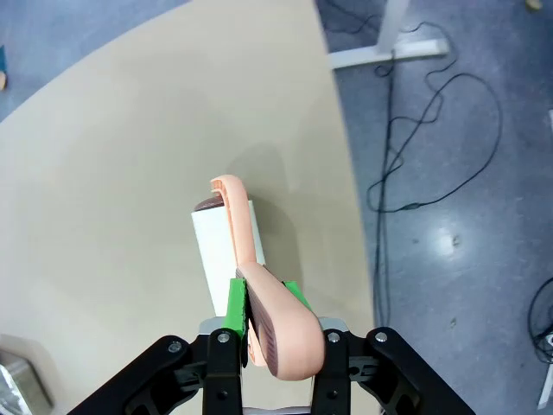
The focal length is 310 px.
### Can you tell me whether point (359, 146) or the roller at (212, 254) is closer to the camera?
roller at (212, 254)

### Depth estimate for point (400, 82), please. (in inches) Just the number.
40.1

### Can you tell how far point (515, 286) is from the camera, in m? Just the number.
1.021

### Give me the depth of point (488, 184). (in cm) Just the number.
100.2

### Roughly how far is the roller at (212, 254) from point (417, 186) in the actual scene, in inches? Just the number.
40.8

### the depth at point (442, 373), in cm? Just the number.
112.9

